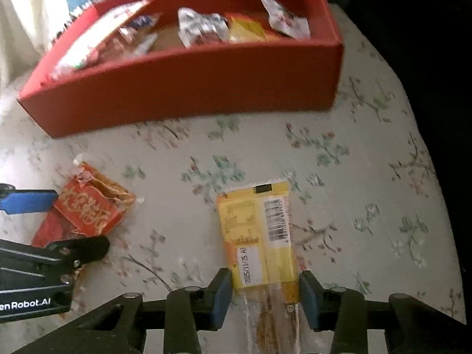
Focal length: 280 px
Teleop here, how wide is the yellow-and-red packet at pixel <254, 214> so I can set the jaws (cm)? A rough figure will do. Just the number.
3

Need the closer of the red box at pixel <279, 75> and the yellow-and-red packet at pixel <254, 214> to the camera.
yellow-and-red packet

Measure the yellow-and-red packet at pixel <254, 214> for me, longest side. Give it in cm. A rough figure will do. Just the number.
5

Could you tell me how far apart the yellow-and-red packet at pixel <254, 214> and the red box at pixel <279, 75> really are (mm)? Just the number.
103

